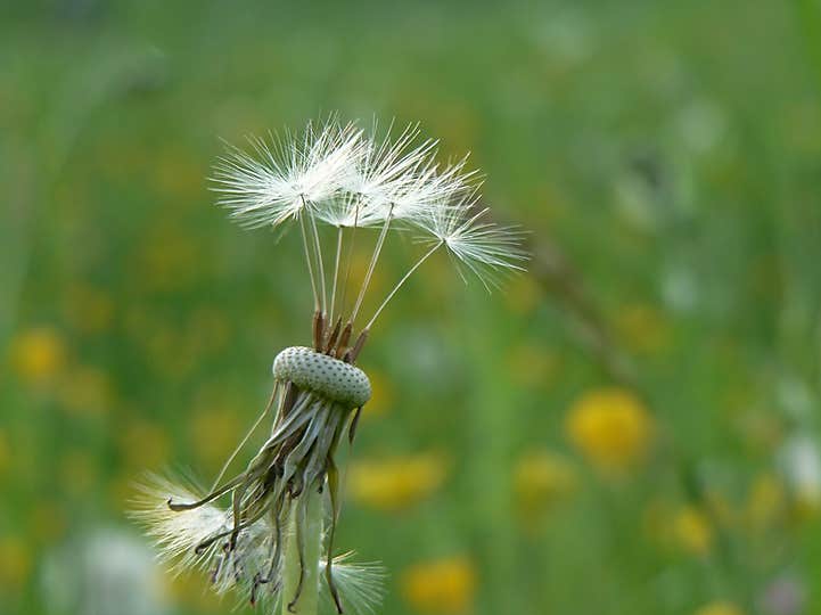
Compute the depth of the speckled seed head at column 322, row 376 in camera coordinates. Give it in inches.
Roughly 8.0 in.
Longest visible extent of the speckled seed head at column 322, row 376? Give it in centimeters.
Roughly 1.0 cm.
